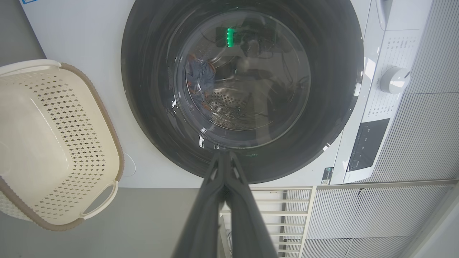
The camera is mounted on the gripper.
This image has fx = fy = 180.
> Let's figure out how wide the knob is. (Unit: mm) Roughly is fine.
57 millimetres
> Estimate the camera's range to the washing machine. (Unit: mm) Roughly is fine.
391 millimetres
